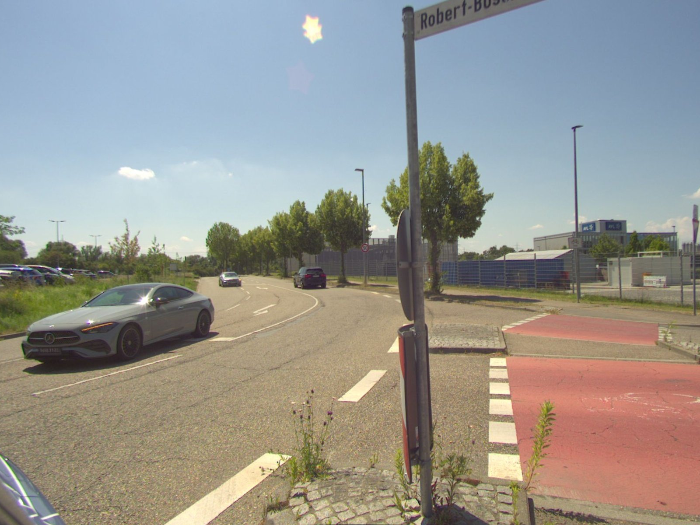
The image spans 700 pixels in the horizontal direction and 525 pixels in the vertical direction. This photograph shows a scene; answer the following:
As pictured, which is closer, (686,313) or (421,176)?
(686,313)

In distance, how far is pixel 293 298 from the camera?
26376mm

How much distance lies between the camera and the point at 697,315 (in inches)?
519

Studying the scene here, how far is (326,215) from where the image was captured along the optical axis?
34.8m

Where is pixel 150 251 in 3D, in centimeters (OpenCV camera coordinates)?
(-1960, -108, 4335)

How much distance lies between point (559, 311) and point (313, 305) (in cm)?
1100

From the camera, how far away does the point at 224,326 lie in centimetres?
1400

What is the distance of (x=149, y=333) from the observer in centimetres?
921

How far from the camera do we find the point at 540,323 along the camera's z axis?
461 inches

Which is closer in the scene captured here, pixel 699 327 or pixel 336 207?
pixel 699 327

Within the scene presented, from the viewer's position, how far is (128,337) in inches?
336

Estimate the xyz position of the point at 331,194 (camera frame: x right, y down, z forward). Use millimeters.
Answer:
(-1510, -5364, 35371)

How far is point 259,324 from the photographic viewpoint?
1397cm

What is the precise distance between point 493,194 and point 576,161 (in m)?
3.81

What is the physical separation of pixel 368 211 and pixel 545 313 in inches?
694

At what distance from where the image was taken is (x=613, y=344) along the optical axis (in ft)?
25.2

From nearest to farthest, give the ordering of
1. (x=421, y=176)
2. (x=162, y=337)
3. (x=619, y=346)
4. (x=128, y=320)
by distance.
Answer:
(x=619, y=346) → (x=128, y=320) → (x=162, y=337) → (x=421, y=176)

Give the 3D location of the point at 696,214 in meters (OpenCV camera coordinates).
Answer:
(10.63, -1.45, 13.12)

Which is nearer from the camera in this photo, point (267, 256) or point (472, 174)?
point (472, 174)

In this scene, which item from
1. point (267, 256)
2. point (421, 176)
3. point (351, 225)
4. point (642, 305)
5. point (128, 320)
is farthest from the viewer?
point (267, 256)

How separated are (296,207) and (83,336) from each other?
43.4 metres

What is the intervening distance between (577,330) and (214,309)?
9.13 metres

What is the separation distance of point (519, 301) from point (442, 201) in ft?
19.3
